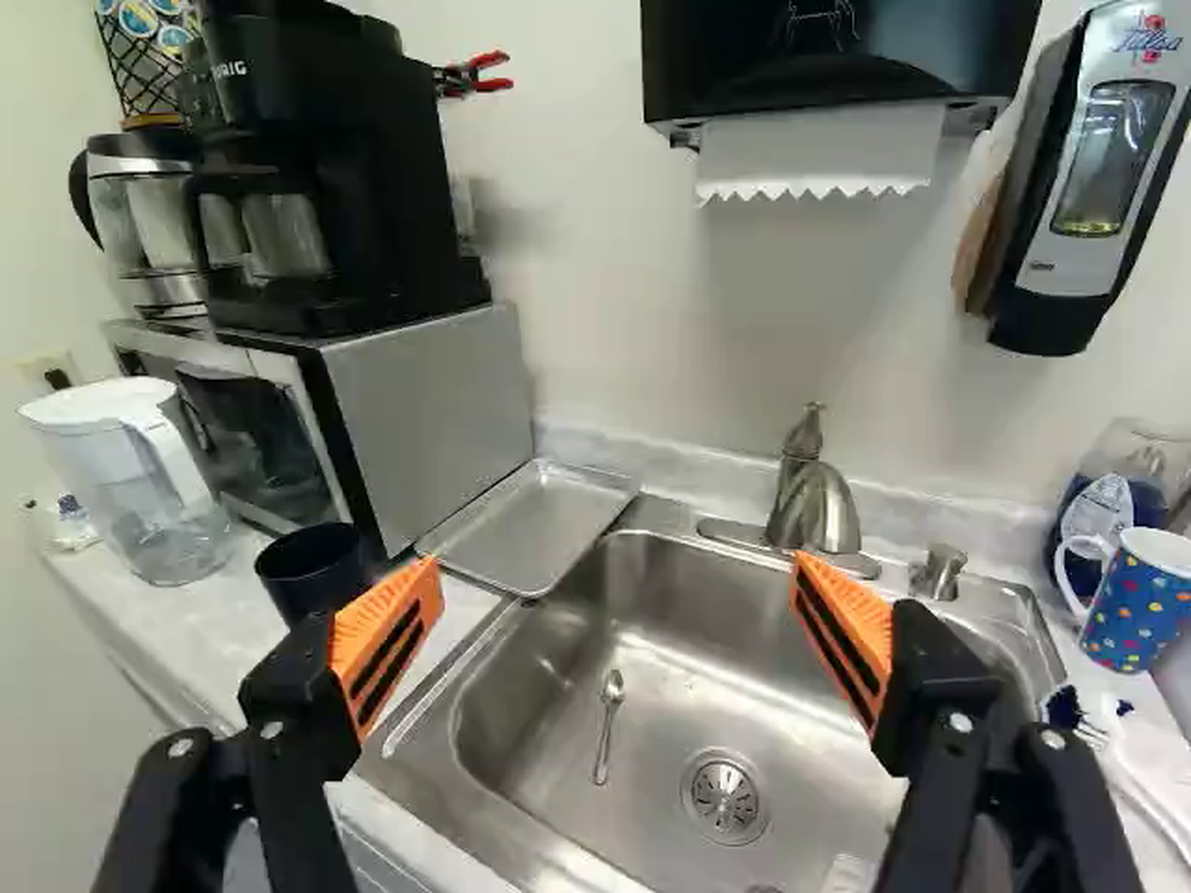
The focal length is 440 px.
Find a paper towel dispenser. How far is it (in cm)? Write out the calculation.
Pixel: (838, 56)
Edge pixels: (644, 73), (1020, 73)
Size in pixels = 1020 − 644 = 376 px
True size ≈ 27.8 cm
Depth = focal length × true size / size in pixels = 440 × 27.8 / 376 = 32.5 cm
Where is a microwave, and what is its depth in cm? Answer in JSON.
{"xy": [373, 428], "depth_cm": 52.7}
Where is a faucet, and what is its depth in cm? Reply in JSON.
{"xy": [814, 499], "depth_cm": 43.5}
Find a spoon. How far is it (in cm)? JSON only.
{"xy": [609, 726], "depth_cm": 62.1}
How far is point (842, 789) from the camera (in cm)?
54.0
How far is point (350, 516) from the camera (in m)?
0.53
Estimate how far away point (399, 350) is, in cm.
54.0
